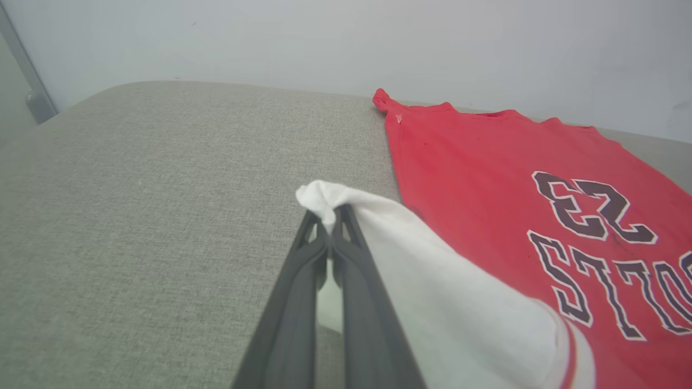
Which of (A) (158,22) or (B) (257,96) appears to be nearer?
(B) (257,96)

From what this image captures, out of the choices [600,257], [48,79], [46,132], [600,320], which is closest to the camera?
[600,320]

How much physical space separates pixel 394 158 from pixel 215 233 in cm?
17.7

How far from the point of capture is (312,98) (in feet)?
1.28

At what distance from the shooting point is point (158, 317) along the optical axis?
15.4 centimetres

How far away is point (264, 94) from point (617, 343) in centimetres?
43.2

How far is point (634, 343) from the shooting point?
0.17 meters

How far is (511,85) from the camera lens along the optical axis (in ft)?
1.86

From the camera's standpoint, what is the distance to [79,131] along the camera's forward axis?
0.28 meters

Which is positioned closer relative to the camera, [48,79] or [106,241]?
[106,241]

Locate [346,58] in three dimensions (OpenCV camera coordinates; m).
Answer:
(0.001, -0.274, 0.543)

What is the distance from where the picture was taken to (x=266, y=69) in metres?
0.56

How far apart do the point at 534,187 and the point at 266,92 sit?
355mm

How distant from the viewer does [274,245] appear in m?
0.19

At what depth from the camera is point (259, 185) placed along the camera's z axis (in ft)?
0.77

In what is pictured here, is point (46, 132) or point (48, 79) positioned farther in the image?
point (48, 79)

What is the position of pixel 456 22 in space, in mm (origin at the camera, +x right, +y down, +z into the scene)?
(205, -318, 495)

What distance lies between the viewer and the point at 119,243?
18.2 centimetres

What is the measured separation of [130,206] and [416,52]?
0.53 m

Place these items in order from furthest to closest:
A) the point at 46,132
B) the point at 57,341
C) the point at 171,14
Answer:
the point at 171,14, the point at 46,132, the point at 57,341

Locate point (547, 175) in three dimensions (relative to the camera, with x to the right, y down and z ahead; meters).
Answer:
(0.213, -0.020, 0.288)

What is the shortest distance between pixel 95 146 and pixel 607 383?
1.442 ft

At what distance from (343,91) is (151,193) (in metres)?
0.46
